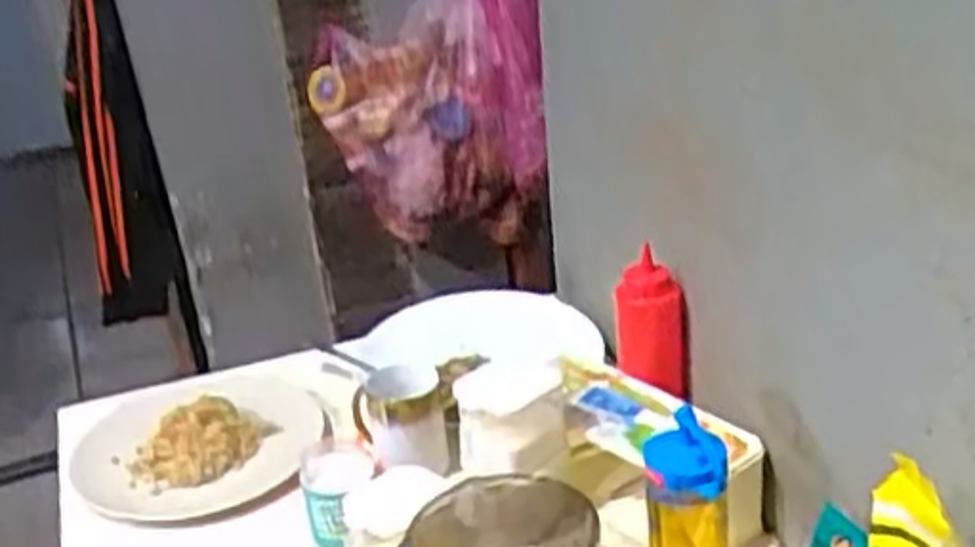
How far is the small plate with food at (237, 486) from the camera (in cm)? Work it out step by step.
Opposite edges: (68, 477), (325, 423)
True size ≈ 26.6 cm
Size in the image = sqrt((325 - 68)^2 + (477 - 423)^2) = 263 px
Focal length ≈ 1180 px
Distance from the camera = focal length * true size / size in the image = 1180 * 26.6 / 263 = 119.3 cm
